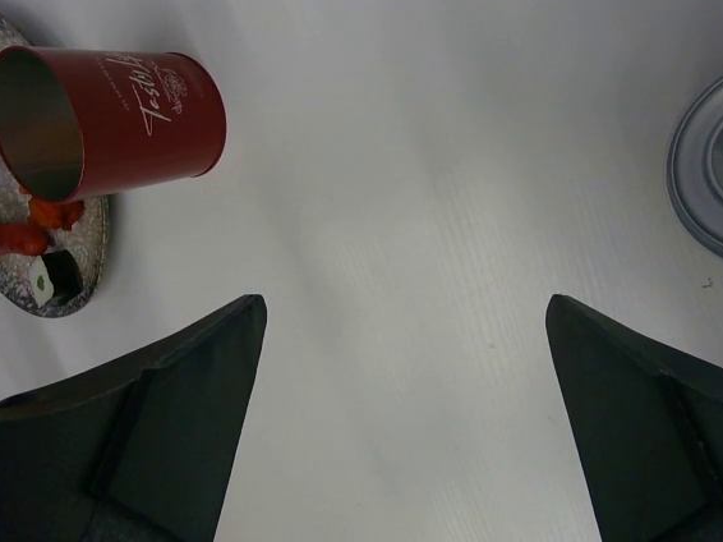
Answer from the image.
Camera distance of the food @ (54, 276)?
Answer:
42.9 centimetres.
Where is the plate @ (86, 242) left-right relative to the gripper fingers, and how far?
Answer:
Left 28.0 centimetres.
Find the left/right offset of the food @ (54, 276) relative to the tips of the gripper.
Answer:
Left 30.7 centimetres.
